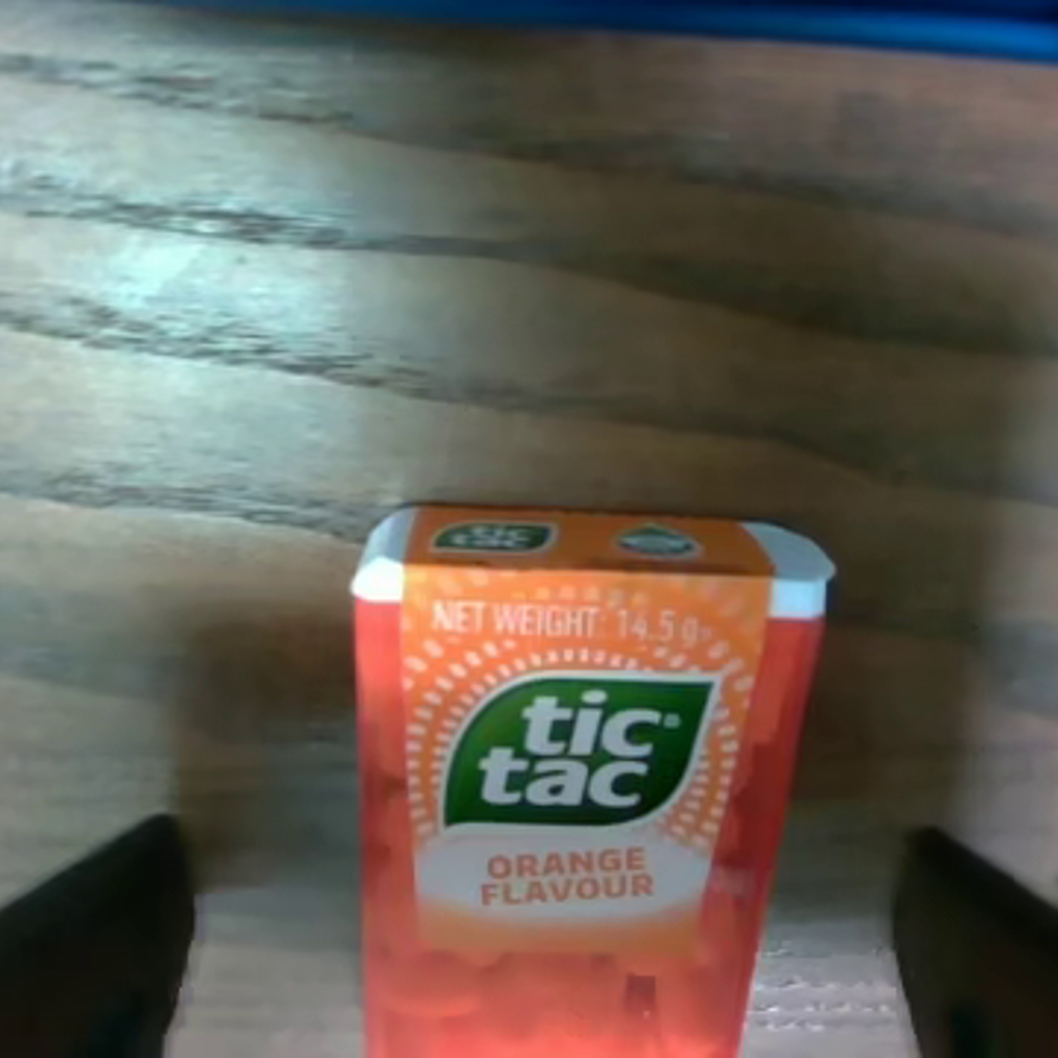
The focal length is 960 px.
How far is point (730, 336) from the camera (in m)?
0.085
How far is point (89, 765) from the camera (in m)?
0.097
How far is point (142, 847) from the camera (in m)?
0.090
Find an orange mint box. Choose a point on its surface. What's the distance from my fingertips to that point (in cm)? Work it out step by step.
Where the fingertips would meet: pixel (525, 884), depth ≈ 9.6 cm
Orange mint box: pixel (586, 645), depth ≈ 7.6 cm
Ahead = object depth − fingertip depth = 7.6 − 9.6 = -2.0 cm
Right of the fingertips ≈ 0.5 cm
Down from the fingertips ≈ -2.7 cm
Total distance = √(ahead² + right² + down²) = √((-2.0)² + 0.5² + (-2.7)²) = 3.4 cm
